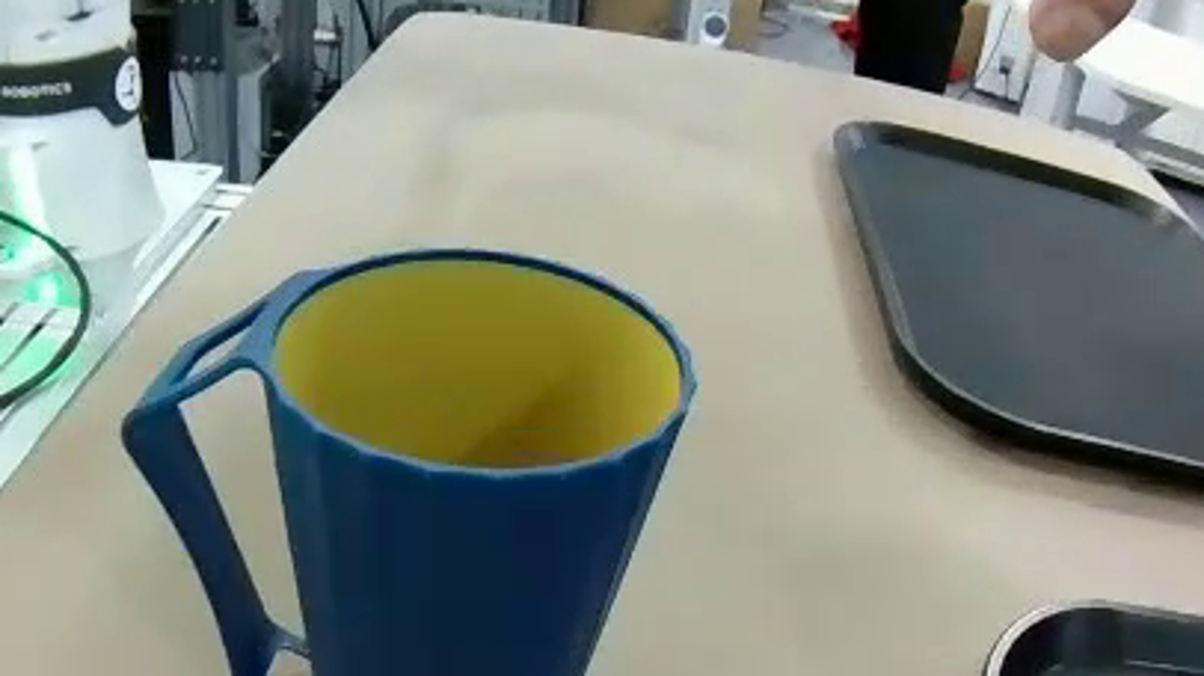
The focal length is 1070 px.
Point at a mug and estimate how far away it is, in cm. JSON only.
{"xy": [475, 410], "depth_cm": 24.0}
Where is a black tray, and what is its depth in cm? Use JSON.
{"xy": [1054, 306], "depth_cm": 48.4}
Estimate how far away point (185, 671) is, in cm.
27.8
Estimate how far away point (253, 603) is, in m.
0.251
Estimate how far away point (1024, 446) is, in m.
0.388
